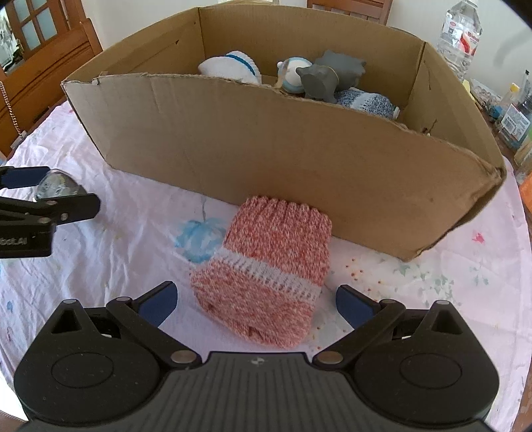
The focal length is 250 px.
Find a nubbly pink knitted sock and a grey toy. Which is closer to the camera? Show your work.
Nubbly pink knitted sock: at (261, 285), depth ≈ 12.1 cm
Grey toy: at (333, 72), depth ≈ 19.9 cm
Comparison: 12.1 < 19.9
Closer: nubbly pink knitted sock
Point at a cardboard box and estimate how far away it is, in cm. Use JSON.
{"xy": [392, 188], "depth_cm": 10.4}
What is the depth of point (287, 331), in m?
0.115
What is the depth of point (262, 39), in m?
0.239
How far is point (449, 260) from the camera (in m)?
0.154
